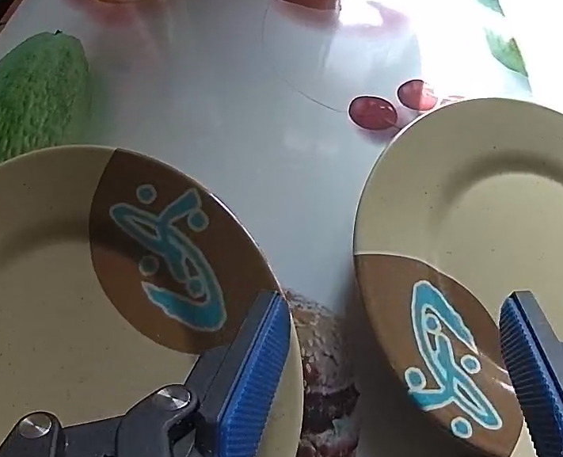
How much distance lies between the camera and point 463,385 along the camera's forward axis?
13.8 centimetres

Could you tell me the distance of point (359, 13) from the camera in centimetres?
22.3

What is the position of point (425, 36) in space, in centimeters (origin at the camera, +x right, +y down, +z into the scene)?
(6.9, -9.5, 22.0)

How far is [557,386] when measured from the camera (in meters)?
0.072

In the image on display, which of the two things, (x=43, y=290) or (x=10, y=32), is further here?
(x=10, y=32)

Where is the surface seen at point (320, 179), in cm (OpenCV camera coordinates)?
(1.5, -1.9, 18.4)

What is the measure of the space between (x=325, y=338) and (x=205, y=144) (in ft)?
0.282

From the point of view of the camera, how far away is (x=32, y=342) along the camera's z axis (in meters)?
0.146

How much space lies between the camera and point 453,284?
0.158 m

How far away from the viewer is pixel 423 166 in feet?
0.554

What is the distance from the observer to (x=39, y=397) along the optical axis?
0.140 m

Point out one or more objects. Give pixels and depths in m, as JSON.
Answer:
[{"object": "fruit-print table", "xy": [315, 59], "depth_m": 0.208}]

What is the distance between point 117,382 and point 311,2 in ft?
0.622

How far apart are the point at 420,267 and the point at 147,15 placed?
170 millimetres

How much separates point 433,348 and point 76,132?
0.514ft

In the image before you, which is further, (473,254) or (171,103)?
(171,103)

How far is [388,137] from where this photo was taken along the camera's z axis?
0.193 m

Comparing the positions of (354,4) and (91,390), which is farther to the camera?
(354,4)
